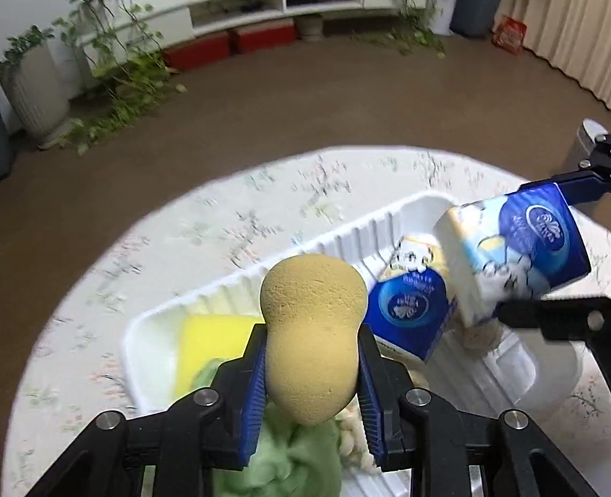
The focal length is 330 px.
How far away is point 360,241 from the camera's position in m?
0.243

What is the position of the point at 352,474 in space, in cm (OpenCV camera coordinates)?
(2.8, 13.6, 16.2)

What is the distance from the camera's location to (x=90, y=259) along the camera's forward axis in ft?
2.728

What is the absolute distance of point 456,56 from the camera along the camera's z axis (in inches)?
64.11

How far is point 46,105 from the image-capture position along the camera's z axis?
102.2 centimetres

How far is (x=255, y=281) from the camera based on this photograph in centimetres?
21.8

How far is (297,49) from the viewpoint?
61.58 inches

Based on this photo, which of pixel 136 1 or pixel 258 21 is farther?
pixel 258 21

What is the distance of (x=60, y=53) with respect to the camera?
103.7 centimetres

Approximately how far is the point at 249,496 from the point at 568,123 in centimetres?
202.9

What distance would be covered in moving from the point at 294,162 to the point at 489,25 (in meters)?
2.648

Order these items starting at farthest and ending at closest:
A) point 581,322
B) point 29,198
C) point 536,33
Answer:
point 536,33 > point 29,198 > point 581,322

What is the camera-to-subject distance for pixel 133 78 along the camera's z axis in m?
1.151

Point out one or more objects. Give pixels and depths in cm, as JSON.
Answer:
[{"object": "tan gourd-shaped sponge", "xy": [310, 337], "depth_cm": 9.6}, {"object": "white ribbed tray", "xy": [355, 236], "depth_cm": 23.9}, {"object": "low TV cabinet", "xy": [270, 1], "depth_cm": 139.4}, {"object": "floral cloth", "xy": [216, 209], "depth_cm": 28.3}]

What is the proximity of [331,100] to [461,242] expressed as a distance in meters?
1.259

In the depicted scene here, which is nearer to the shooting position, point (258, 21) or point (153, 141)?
point (153, 141)

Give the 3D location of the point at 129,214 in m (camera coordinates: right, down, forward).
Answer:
(-0.546, -0.105, 0.919)

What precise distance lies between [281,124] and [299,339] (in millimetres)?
1152
